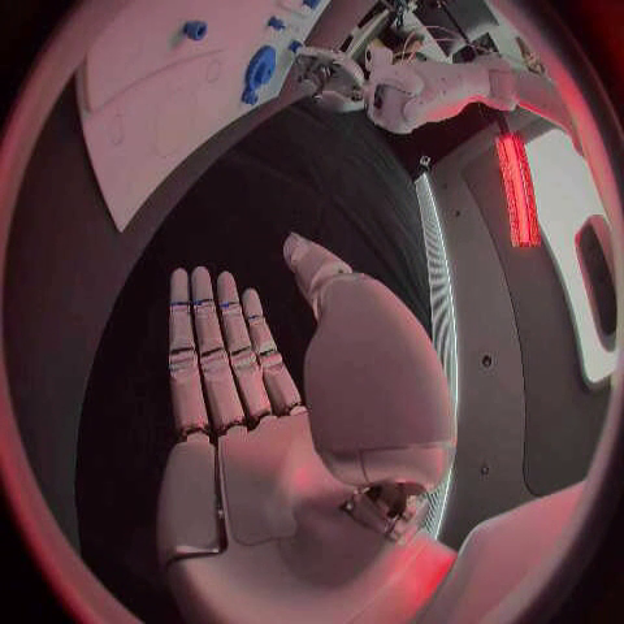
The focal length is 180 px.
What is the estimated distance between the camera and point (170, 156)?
131mm
